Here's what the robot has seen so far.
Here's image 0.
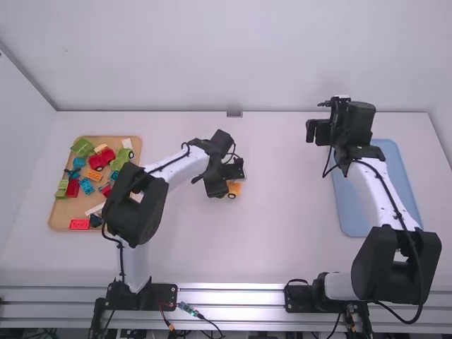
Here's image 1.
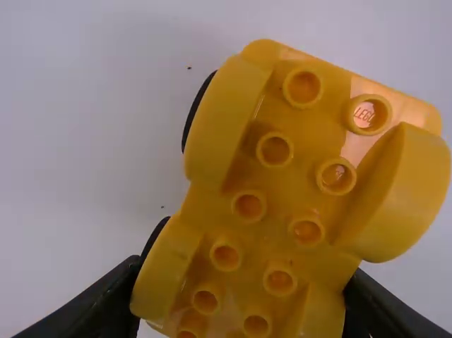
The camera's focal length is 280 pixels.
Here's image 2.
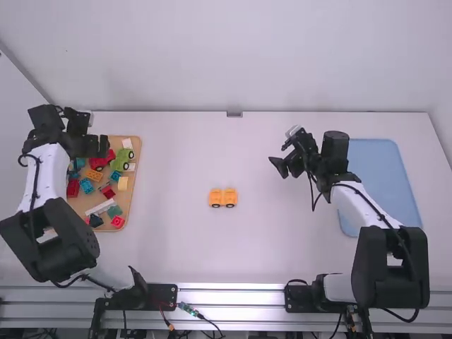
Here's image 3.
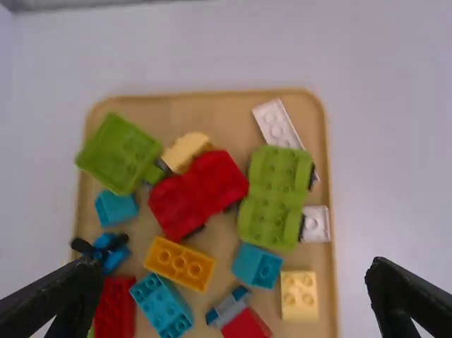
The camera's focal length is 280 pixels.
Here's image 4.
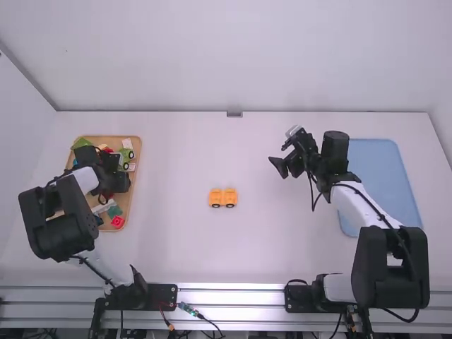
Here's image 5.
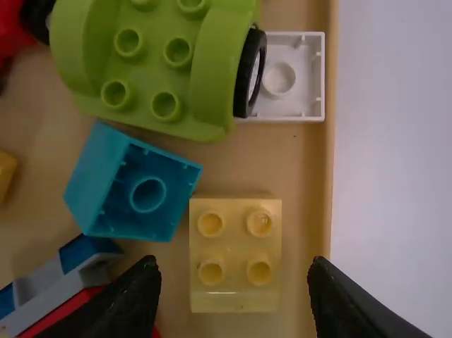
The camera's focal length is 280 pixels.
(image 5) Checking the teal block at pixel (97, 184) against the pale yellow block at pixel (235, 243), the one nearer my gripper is the pale yellow block.
